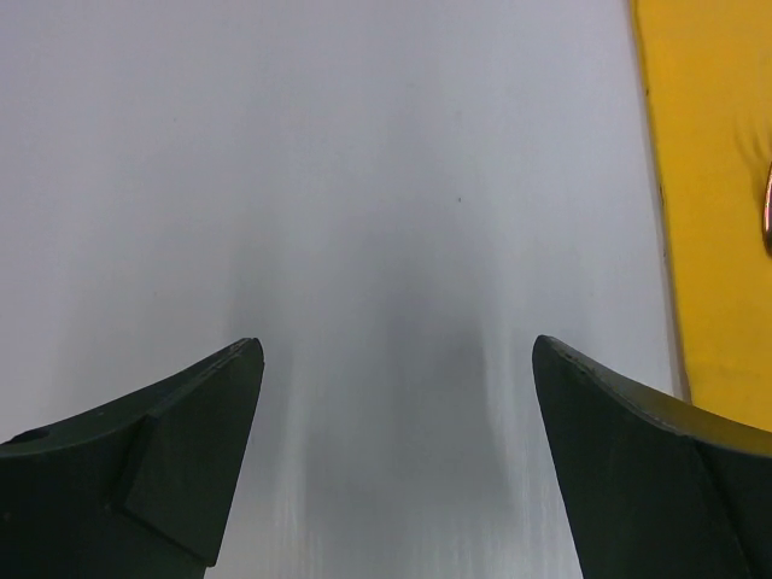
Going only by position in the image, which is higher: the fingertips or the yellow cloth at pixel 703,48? the yellow cloth at pixel 703,48
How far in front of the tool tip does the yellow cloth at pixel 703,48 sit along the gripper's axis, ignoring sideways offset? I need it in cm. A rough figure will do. 13
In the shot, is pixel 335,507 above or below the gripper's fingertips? below
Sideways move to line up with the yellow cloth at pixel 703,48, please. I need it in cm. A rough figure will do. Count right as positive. 14
